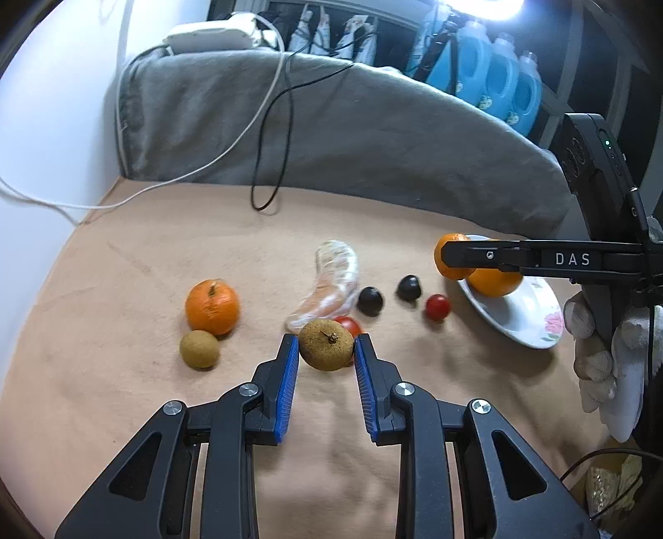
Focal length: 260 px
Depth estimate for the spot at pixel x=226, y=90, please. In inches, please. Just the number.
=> 9.1
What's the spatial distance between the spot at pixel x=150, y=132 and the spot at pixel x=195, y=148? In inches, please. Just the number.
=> 3.0
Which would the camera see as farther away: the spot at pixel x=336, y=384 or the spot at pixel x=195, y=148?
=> spot at pixel x=195, y=148
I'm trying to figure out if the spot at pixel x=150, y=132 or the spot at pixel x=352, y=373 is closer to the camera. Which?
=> spot at pixel x=352, y=373
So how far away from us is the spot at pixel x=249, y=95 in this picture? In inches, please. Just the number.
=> 9.5
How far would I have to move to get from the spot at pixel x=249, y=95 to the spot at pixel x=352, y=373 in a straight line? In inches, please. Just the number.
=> 12.4
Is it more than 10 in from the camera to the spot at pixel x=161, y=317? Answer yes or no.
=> no
